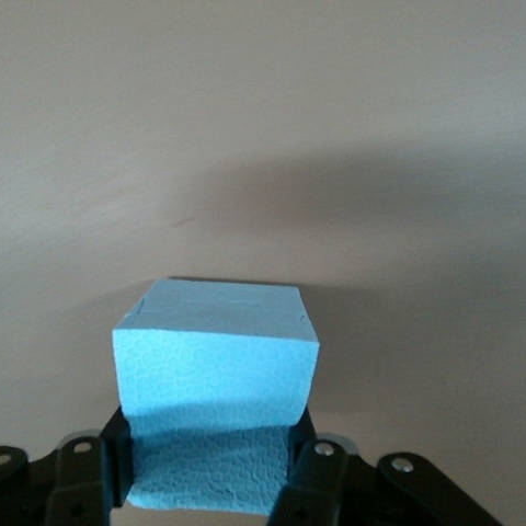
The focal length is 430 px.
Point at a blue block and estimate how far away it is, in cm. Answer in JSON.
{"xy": [215, 358], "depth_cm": 12.6}
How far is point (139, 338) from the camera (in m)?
0.124
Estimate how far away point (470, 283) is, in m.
0.173
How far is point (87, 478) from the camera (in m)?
0.101
